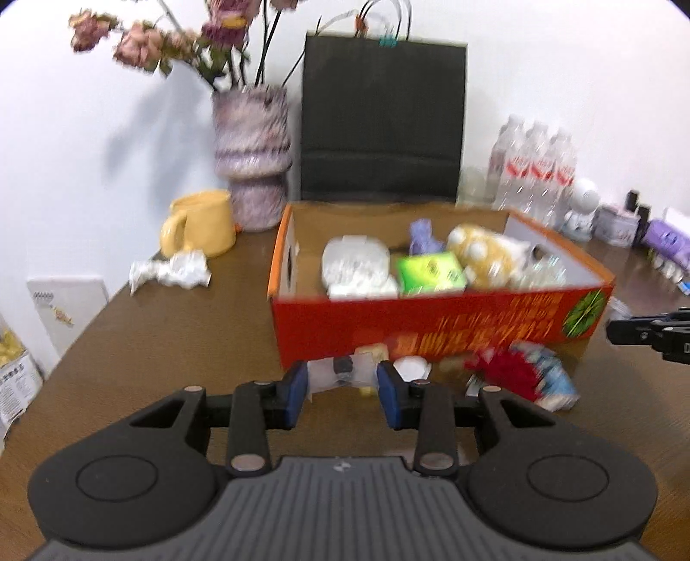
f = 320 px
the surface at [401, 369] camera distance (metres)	0.237
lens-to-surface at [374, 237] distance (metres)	0.433
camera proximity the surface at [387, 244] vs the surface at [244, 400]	surface at [244, 400]
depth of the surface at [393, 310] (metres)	0.221
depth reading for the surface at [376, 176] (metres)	0.479
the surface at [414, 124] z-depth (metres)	0.438
